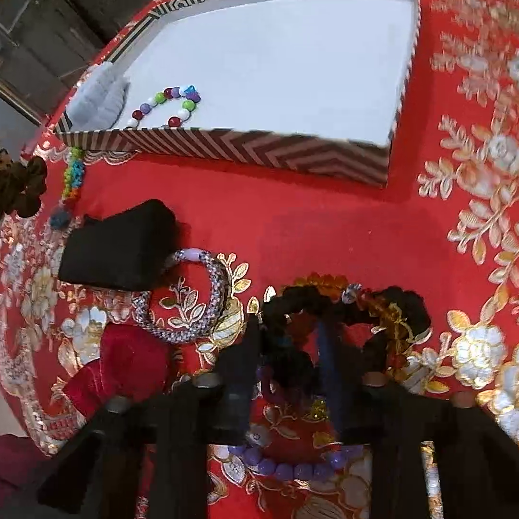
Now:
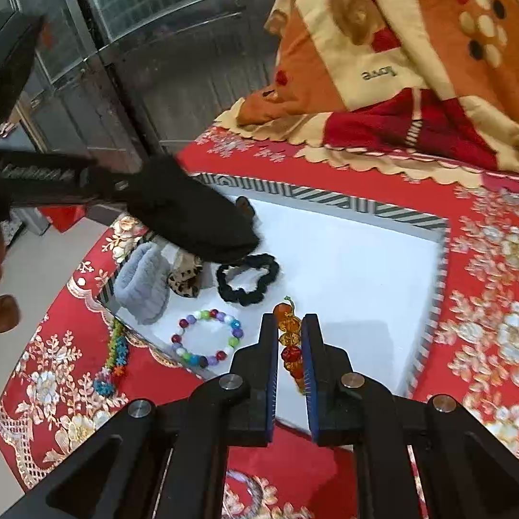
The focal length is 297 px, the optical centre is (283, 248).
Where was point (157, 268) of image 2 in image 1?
[111, 81]
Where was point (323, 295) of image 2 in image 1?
[287, 45]
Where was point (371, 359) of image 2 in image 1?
[354, 81]
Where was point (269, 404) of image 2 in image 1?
on the gripper
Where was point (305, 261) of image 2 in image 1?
[266, 29]
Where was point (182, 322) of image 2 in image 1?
[136, 113]
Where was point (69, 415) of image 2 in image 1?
[32, 275]
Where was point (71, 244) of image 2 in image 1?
hidden
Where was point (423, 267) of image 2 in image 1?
[399, 15]
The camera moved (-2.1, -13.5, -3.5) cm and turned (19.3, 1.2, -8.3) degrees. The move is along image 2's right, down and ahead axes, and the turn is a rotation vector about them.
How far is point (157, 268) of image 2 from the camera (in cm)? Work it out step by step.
Same point in image 1: (111, 81)
Lens distortion: too large to triangulate
Depth by eye ≈ 31.2 cm
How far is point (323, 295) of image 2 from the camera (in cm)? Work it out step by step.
Same point in image 1: (287, 45)
Lens distortion: too large to triangulate
Depth by eye ≈ 28.1 cm
